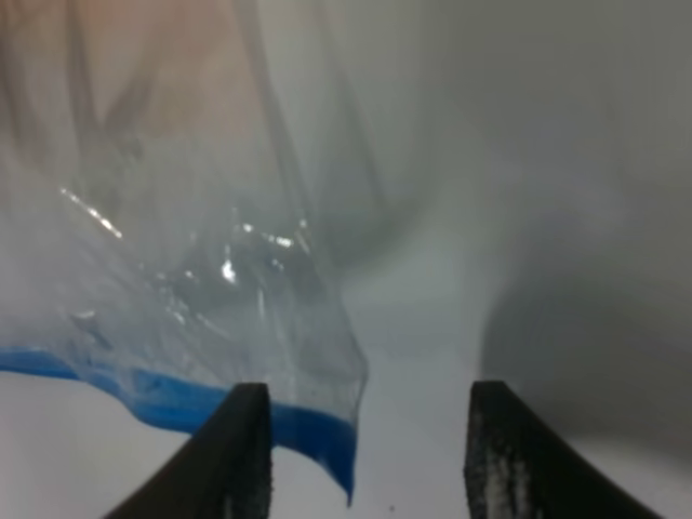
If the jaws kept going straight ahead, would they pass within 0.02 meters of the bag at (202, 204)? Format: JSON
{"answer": false}
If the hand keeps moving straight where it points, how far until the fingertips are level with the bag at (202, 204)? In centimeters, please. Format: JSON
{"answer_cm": 7.3}
